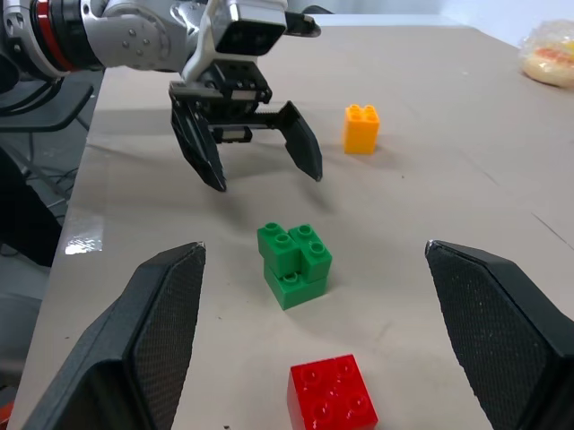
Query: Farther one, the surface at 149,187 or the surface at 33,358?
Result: the surface at 149,187
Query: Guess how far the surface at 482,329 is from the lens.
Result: approx. 76 mm
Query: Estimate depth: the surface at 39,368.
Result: approx. 192 mm
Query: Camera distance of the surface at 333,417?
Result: approx. 140 mm
